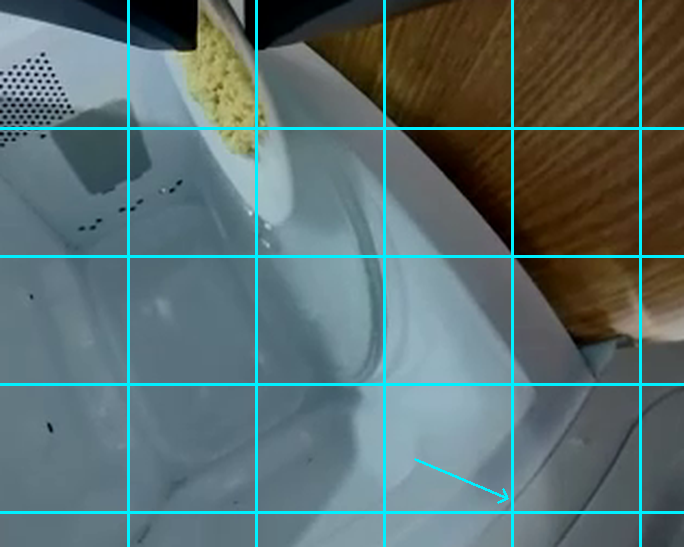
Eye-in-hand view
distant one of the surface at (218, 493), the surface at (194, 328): The surface at (194, 328)
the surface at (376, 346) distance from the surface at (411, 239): 6.4 cm
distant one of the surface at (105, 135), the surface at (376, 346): The surface at (105, 135)
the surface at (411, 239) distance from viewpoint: 12.4 cm
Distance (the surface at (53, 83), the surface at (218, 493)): 33.3 cm
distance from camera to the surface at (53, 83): 13.3 cm
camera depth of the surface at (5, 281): 15.3 cm
